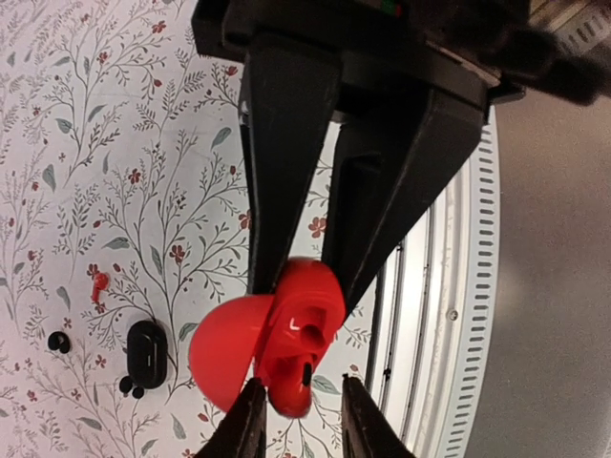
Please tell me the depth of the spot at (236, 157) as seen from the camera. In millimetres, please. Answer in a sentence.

It's roughly 294 millimeters from the lens.

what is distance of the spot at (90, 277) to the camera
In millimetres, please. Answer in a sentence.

It's 277 millimeters away.

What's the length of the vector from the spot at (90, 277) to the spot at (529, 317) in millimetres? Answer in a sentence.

The distance is about 471 millimeters.

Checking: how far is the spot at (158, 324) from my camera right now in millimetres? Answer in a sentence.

The spot at (158, 324) sits about 275 millimeters away.

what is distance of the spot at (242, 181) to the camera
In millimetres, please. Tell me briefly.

Estimated at 292 millimeters.

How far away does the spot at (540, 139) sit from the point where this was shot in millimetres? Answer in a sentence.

Its depth is about 314 millimeters.

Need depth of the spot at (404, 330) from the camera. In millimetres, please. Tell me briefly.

About 288 millimeters.

